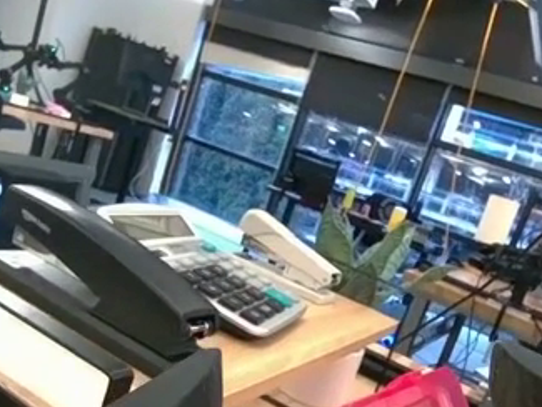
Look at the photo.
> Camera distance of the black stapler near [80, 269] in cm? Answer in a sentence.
The black stapler near [80, 269] lies at roughly 29.2 cm from the camera.
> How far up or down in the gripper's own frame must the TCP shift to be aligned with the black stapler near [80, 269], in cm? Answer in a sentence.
For the arm to point straight at the black stapler near [80, 269], its up/down shift in the gripper frame is 4.1 cm down.
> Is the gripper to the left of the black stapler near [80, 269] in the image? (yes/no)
no
